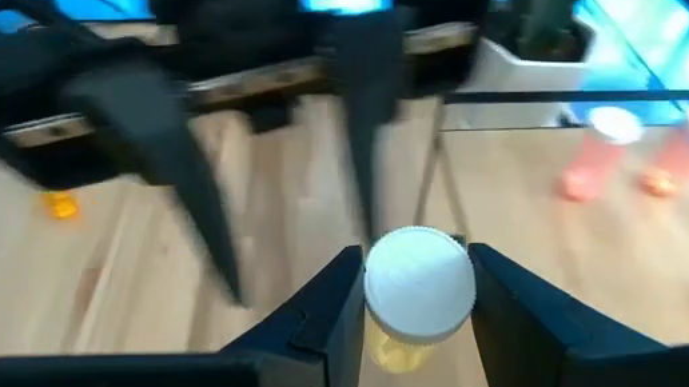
1. Is the spot at pixel <90, 287> nearer to the camera than the white cap at pixel <418, 280>, or the other way round? Reply in plain English.
Looking at the white cap at pixel <418, 280> and the spot at pixel <90, 287>, what sits nearer the lens is the white cap at pixel <418, 280>.
2. Is the spot at pixel <249, 72> nearer to the camera than the spot at pixel <660, 218>, or the other way round? Reply in plain English.
Looking at the spot at pixel <660, 218> and the spot at pixel <249, 72>, what sits nearer the lens is the spot at pixel <249, 72>.
3. Is the spot at pixel <629, 300> nearer to the camera than the spot at pixel <120, 326>, or the other way round? Reply in plain English.
Looking at the spot at pixel <120, 326> and the spot at pixel <629, 300>, what sits nearer the lens is the spot at pixel <629, 300>.
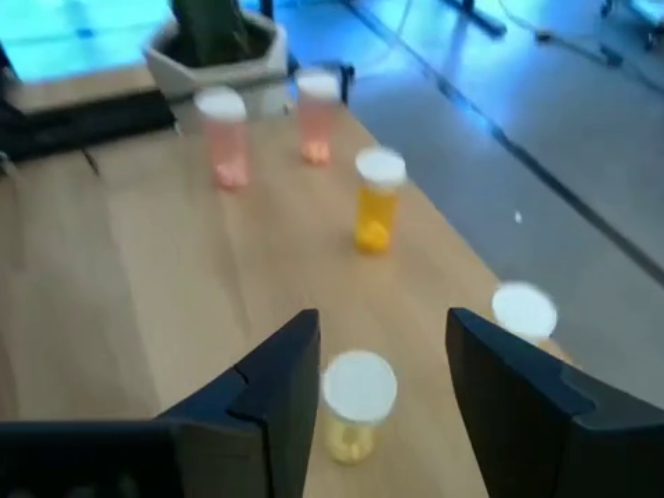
4. Is the spot at pixel <328, 107> nearer to the camera than the spot at pixel <652, 381>, or the other way round? Reply in plain English.
Looking at the spot at pixel <652, 381> and the spot at pixel <328, 107>, what sits nearer the lens is the spot at pixel <328, 107>.
5. Is the spot at pixel <222, 393> nearer to the camera than the yellow bottle at pixel <353, 401>, or the other way round? Reply in plain English.
Looking at the yellow bottle at pixel <353, 401> and the spot at pixel <222, 393>, what sits nearer the lens is the spot at pixel <222, 393>.
6. Is the spot at pixel <50, 352> nearer to the camera than the spot at pixel <415, 57>, or the other way round? Reply in plain English.
Looking at the spot at pixel <415, 57> and the spot at pixel <50, 352>, what sits nearer the lens is the spot at pixel <50, 352>.
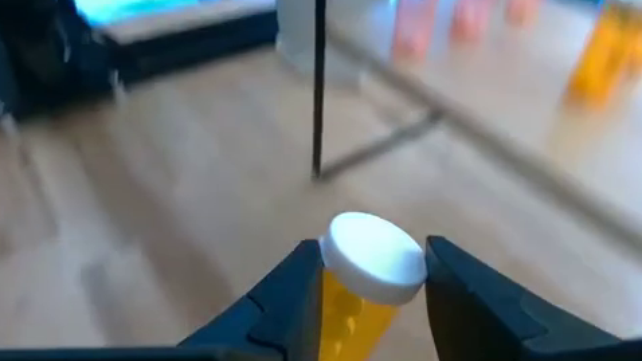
7. Is the spot at pixel <191, 24> nearer to the camera than the yellow-orange bottle at pixel <351, 318>, or the other way round? Reply in plain English.
Looking at the yellow-orange bottle at pixel <351, 318> and the spot at pixel <191, 24>, what sits nearer the lens is the yellow-orange bottle at pixel <351, 318>.
8. Is the spot at pixel <348, 277> nearer to the camera than the spot at pixel <477, 74>, or the other way round? Reply in plain English.
Looking at the spot at pixel <477, 74> and the spot at pixel <348, 277>, what sits nearer the lens is the spot at pixel <348, 277>.
9. Is the spot at pixel <583, 289> nearer to the camera than the spot at pixel <71, 161>, or the other way round? Reply in plain English.
Looking at the spot at pixel <71, 161> and the spot at pixel <583, 289>, what sits nearer the lens is the spot at pixel <583, 289>.
